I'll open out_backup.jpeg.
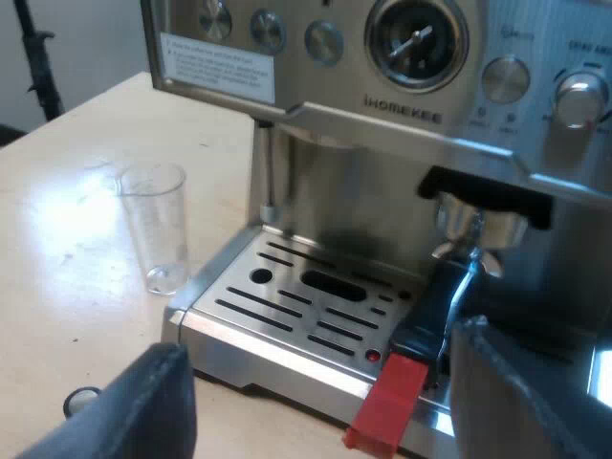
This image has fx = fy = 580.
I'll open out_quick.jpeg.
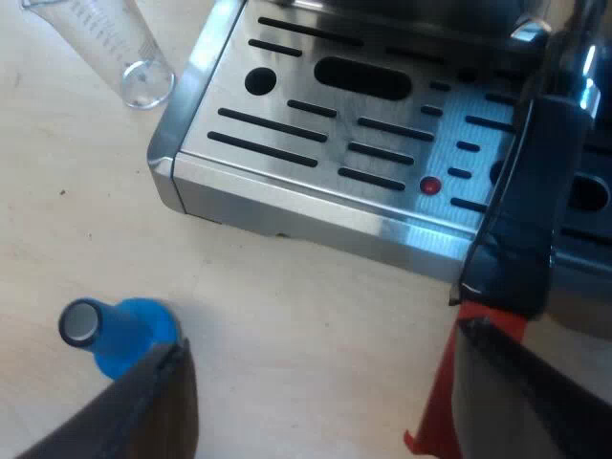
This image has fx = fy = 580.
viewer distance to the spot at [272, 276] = 0.36 metres
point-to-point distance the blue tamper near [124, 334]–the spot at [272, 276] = 0.09 metres
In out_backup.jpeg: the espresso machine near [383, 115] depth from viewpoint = 0.29 metres
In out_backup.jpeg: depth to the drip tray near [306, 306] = 0.44 metres
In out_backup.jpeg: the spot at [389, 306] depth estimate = 0.45 metres
